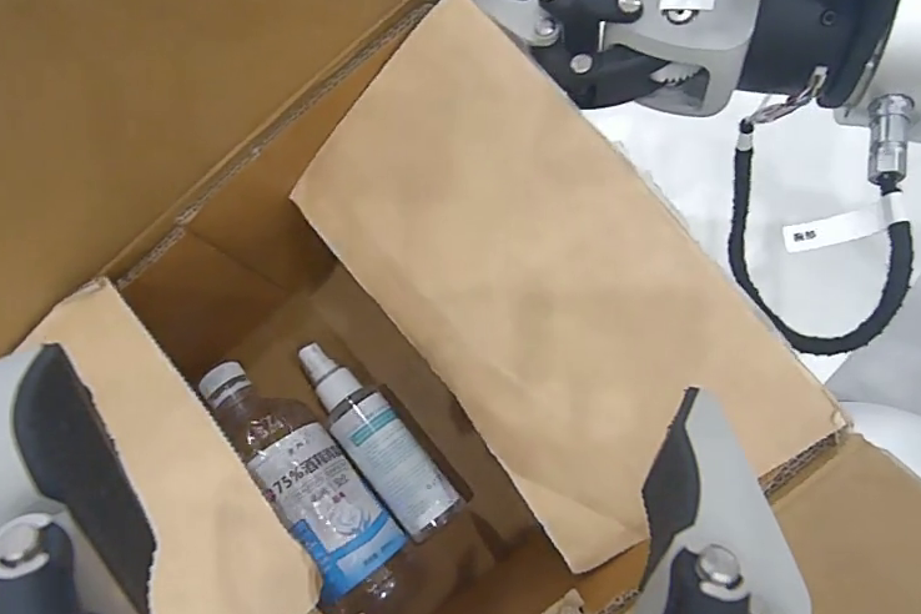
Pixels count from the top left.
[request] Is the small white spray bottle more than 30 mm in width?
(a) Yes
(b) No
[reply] (a) Yes
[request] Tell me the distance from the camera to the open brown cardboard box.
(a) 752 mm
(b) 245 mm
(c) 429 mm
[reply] (b) 245 mm
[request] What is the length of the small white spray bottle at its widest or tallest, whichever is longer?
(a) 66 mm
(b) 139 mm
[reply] (b) 139 mm
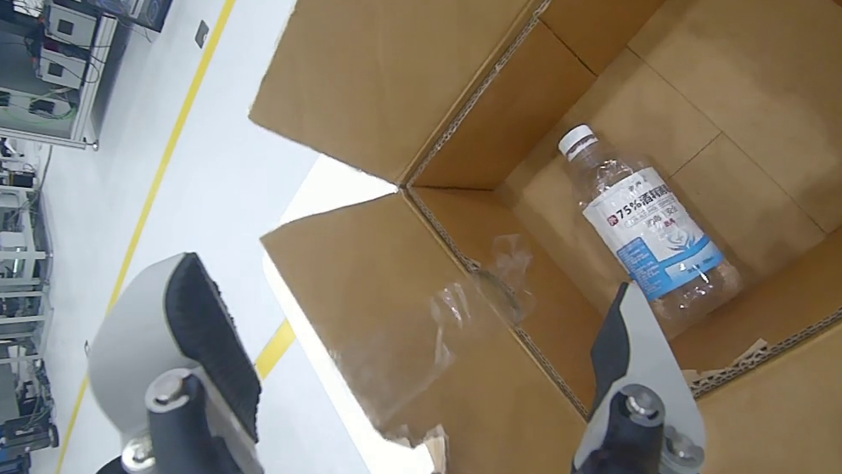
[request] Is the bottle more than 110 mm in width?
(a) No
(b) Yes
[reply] (a) No
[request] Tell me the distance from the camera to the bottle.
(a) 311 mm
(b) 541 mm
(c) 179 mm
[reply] (a) 311 mm
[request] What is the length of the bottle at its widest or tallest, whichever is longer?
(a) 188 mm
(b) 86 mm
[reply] (a) 188 mm
